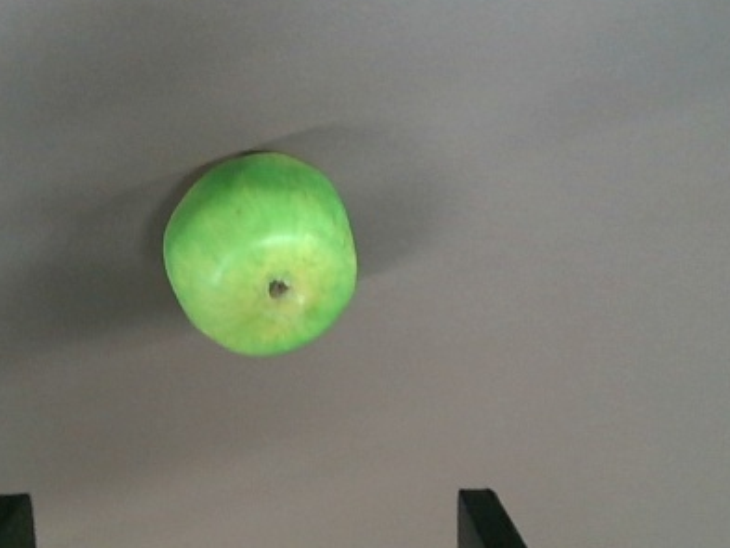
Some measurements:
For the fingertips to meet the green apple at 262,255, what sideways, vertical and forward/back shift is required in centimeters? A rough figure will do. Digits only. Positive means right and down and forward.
[0, -4, 11]
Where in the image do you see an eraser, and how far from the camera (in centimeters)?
no eraser in view
